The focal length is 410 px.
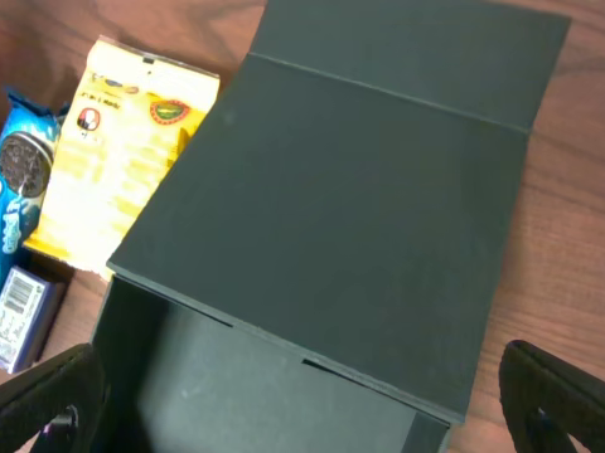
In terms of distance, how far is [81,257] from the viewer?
11.90 inches

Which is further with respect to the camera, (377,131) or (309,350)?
(377,131)

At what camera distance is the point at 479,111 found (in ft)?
0.873

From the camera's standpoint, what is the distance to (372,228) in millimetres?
231

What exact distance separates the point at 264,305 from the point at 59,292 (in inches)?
8.13

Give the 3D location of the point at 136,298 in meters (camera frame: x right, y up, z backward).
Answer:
(-0.105, -0.046, -0.256)

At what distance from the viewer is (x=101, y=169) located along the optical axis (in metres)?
0.289

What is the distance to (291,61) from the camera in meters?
0.290

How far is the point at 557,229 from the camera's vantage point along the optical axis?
0.258 meters

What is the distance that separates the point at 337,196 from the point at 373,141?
0.047 metres

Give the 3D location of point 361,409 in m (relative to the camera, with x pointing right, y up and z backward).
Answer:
(0.039, -0.124, -0.276)

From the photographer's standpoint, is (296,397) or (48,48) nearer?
(296,397)

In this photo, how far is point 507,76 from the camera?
265 mm

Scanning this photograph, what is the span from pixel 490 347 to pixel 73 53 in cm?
38.6

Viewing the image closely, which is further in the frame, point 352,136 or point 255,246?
point 352,136

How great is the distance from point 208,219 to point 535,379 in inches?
7.38

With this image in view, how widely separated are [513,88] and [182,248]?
0.754 feet

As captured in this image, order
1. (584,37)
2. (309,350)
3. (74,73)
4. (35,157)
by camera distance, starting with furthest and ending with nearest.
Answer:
(74,73)
(35,157)
(584,37)
(309,350)

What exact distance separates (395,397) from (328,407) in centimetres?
10.3

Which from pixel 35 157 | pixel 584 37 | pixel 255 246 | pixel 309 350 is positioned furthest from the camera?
pixel 35 157

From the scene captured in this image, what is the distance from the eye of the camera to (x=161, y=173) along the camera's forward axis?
279mm

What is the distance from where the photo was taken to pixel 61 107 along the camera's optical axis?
308 mm

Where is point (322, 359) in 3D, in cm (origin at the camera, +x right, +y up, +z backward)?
(0.9, -6.4, -19.8)
